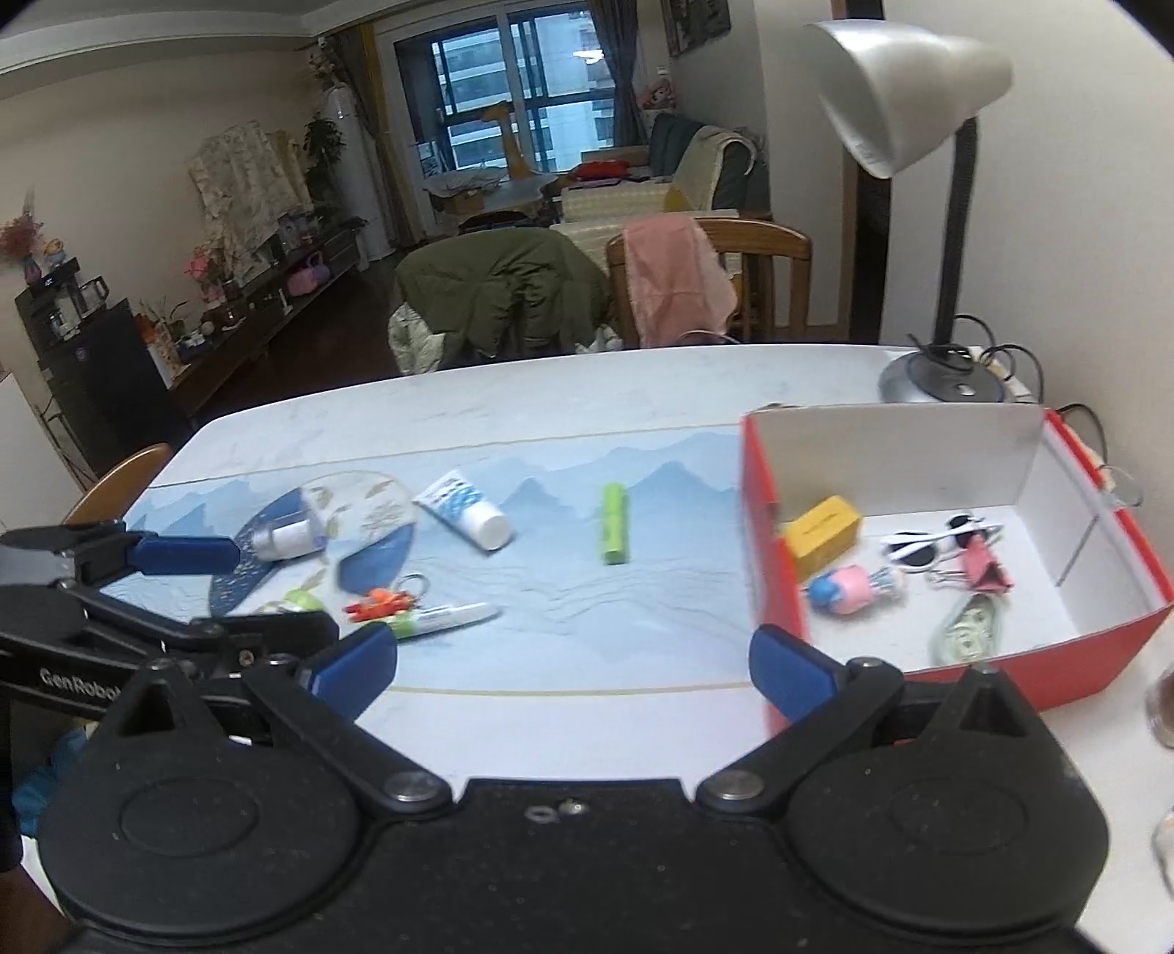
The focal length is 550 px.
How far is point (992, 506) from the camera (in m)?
0.40
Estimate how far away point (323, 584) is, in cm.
47.2
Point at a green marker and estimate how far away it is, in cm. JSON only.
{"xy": [615, 523], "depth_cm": 45.1}
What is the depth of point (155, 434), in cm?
210.4
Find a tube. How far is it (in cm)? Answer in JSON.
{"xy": [464, 508], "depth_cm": 47.3}
